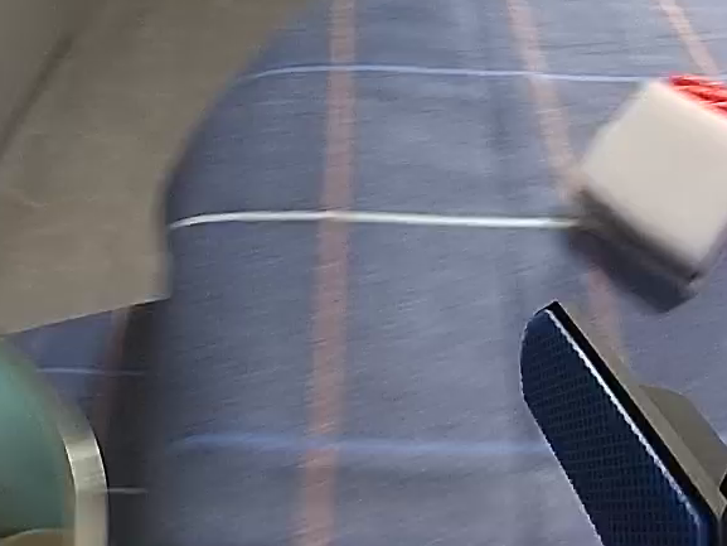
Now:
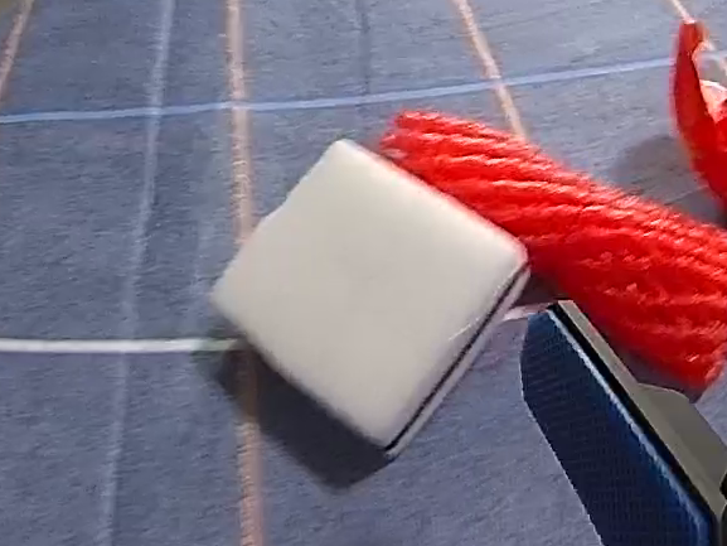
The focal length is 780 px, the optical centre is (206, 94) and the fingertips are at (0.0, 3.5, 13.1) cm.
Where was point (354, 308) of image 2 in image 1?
[674, 184]
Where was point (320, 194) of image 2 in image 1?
[646, 110]
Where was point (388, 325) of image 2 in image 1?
[696, 196]
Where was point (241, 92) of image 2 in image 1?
[535, 66]
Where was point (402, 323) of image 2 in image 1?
[705, 196]
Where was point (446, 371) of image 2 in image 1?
[726, 238]
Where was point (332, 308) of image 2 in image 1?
[659, 183]
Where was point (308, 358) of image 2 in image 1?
[647, 216]
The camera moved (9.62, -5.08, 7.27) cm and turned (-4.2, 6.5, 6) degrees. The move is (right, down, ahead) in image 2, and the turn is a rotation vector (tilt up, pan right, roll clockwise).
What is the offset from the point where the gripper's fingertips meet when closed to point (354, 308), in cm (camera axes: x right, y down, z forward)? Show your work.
In image 1: (674, 184)
Lens distortion: large, but it has little effect on this depth
Without the rotation = (674, 184) rotated by (4.2, -6.5, -6) degrees = (563, 81)
Shift in y = 81 - 308 = -227 px
Pixels from centre = 81 - 94 = -13 px
Depth = (focal length × move down - pixels from centre × move ahead) / shift = (780 × (-5.08) - (-13) × 7.27) / (-227) = (-3962.4 - (-94.51)) / (-227) = -3867.89 / (-227) = 17.0 cm
Right of the camera ≈ 3.4 cm
Down from the camera ≈ 4.8 cm
From the fingertips = (right, down, depth) - fingertips = (3.4, 4.8, 17.0) - (0.0, 3.5, 13.1) = (3.4, 1.3, 3.9) cm
Would closing now pinch that exact spot? no
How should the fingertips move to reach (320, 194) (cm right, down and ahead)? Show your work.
In image 1: (646, 110)
Lens distortion: too large to triangulate
Depth ≈ 18.0 cm
Right of the camera = (x - centre x) × depth / focal length = (320 - 206) × 18.0 / 780 = 2.6 cm
Down from the camera = (y - centre y) × depth / focal length = (194 - 94) × 18.0 / 780 = 2.3 cm
From the fingertips = (right, down, depth) - fingertips = (2.6, 2.3, 18.0) - (0.0, 3.5, 13.1) = (2.6, -1.2, 4.9) cm
Would closing now pinch that exact spot? no
